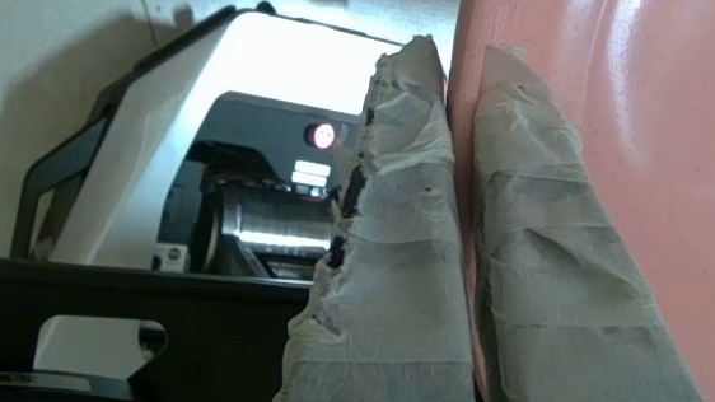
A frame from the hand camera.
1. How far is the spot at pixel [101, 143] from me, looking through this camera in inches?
34.3
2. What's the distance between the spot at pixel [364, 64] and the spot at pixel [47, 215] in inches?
14.8
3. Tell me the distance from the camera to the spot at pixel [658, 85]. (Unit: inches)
6.3
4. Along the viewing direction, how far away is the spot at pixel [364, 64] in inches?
35.8
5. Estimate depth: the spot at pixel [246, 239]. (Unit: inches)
37.3
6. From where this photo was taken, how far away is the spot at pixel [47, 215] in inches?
35.1
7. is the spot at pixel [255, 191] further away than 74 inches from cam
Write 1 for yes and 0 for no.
0
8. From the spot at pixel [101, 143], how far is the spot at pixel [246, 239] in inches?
7.6
